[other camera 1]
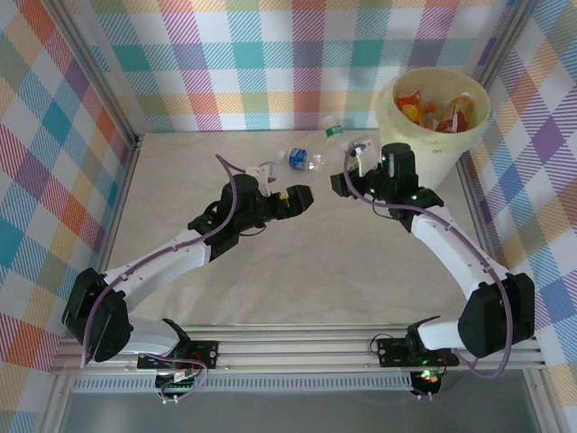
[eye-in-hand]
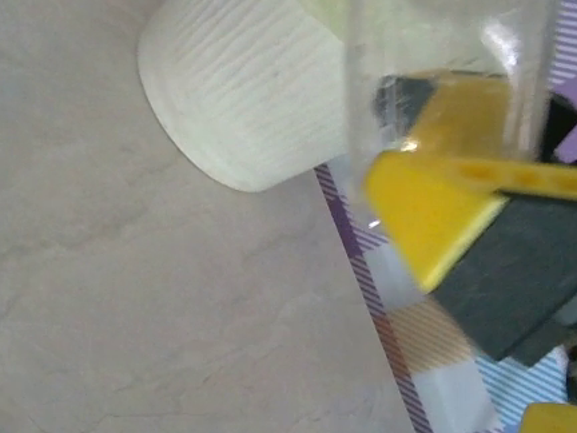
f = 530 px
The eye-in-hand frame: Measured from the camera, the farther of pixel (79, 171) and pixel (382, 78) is pixel (79, 171).
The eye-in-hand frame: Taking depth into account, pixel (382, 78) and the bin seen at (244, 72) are 26.4 centimeters apart.
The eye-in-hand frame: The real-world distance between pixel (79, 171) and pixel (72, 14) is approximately 16.1 centimeters.
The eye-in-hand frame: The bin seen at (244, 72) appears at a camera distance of 42.9 centimeters.
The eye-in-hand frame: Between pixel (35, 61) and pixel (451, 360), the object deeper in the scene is pixel (451, 360).
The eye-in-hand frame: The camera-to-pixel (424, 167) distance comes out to 15.5 centimeters.
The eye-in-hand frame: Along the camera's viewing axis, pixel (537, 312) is 15.6 centimeters out.
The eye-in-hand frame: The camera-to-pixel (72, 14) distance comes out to 45.5 centimeters.
